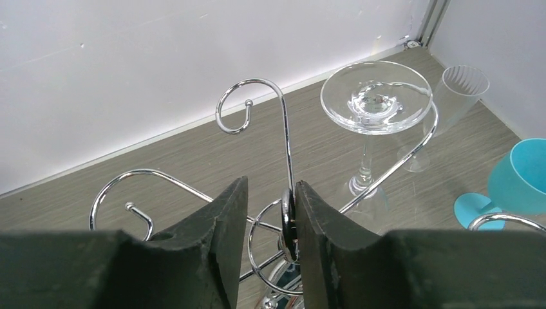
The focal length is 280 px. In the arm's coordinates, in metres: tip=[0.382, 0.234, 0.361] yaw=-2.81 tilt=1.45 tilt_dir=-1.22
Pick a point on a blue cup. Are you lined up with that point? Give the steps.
Blue cup: at (516, 183)
Going straight down, the gripper lands at: (305, 283)
Offset right in the image ≈ 0.267 m
Offset up in the image ≈ 0.085 m
Image right, in the arm's axes = (cos(yaw), sin(yaw)) = (cos(-2.81), sin(-2.81)) = (-0.946, -0.326)
Image up, in the arm's axes = (-sin(yaw), cos(yaw)) = (0.326, -0.946)
Move = offset right × image right + offset up × image up = 0.267 × (-0.946, -0.326) + 0.085 × (0.326, -0.946) = (-0.225, -0.167) m
Goal = tip + move = (0.382, 0.234) + (-0.225, -0.167) = (0.157, 0.067) m
Length of the move = √((-0.225)² + (-0.167)²) = 0.280 m
Lined up (within 0.02 m)? 0.280 ≥ 0.02, so no
